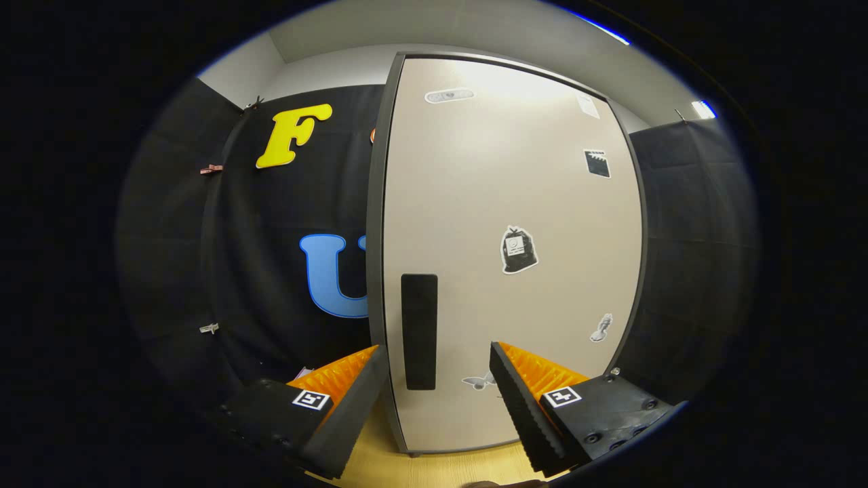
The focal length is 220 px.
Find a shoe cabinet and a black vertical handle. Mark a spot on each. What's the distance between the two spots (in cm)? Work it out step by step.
Shoe cabinet: at (515, 224), depth ≈ 21.8 cm
Black vertical handle: at (419, 331), depth ≈ 21.3 cm
Gap in the image plane ≈ 16.0 cm
Depth gap = 21.8 − 21.3 = 0.5 cm
Total distance = √(gap in the image plane² + depth gap²) = √(16.0² + 0.5²) = 16.0 cm
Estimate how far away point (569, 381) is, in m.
0.080
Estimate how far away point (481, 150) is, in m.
0.210
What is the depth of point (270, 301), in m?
0.578
